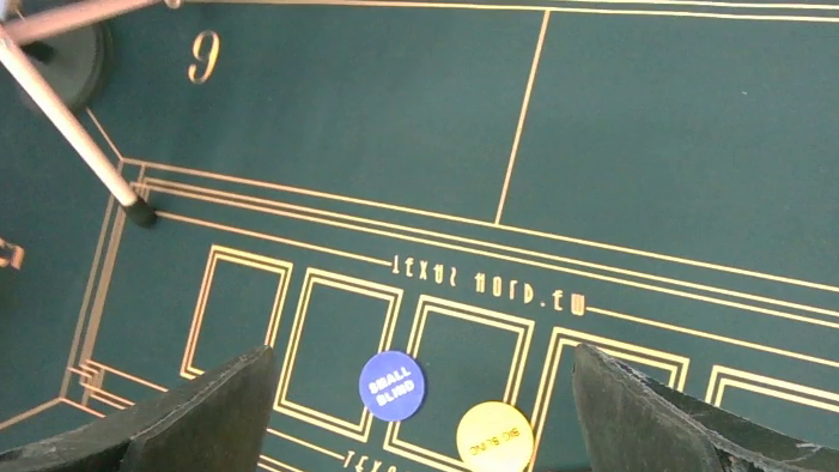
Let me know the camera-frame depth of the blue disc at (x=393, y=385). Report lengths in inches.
About 13.9 inches.
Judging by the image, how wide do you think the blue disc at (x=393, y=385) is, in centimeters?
About 4.7 centimeters.
